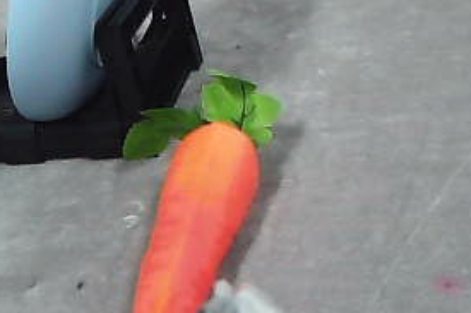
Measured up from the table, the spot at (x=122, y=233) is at 0mm.
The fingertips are 124mm off the table.
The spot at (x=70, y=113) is 27mm above the table.
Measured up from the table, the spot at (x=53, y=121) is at 22mm.
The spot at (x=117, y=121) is 20mm above the table.
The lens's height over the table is 217mm.
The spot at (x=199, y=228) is 25mm above the table.
